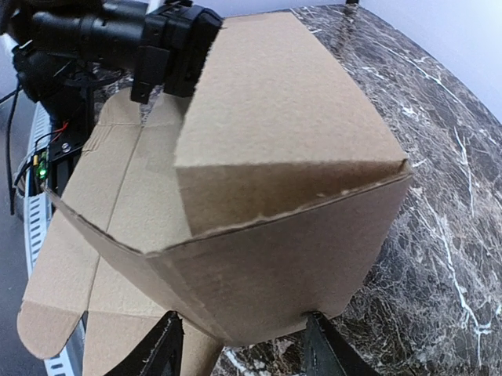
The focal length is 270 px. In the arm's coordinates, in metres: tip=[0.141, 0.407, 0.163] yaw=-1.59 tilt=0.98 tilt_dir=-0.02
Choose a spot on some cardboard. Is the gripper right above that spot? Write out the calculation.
Cardboard: at (246, 217)
Where the gripper would land: (246, 329)
Gap right in the picture ~ 0.002 m
Gap up in the picture ~ 0.020 m
Picture right, in the arm's axes = (cos(yaw), sin(yaw)) = (cos(-1.59), sin(-1.59)) = (-0.019, -1.000)
Picture up, in the arm's axes = (-sin(yaw), cos(yaw)) = (1.000, -0.019)
Move = gap right * picture right + gap up * picture up = 0.002 * (-0.019, -1.000) + 0.020 * (1.000, -0.019) = (0.020, -0.002) m
Target = tip + move = (0.141, 0.407) + (0.020, -0.002) = (0.161, 0.405) m
Distance to move = sqrt(0.020**2 + (-0.002)**2) = 0.02010 m
Lined up (within 0.02 m)? 0.02010 >= 0.02, so no
